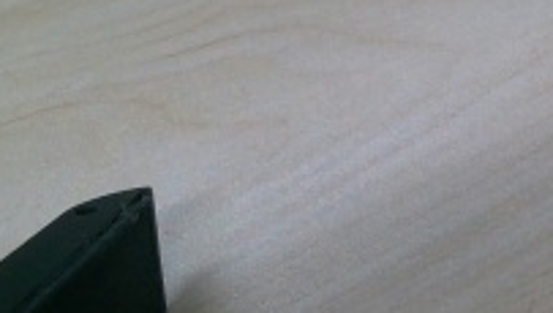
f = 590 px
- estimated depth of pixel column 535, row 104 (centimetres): 11.2
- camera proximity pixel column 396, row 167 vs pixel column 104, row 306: pixel column 104, row 306
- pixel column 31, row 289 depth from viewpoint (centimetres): 6.7
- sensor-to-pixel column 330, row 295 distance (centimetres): 9.9
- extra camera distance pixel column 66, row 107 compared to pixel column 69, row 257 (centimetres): 5.6
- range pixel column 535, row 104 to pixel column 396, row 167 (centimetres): 3.1
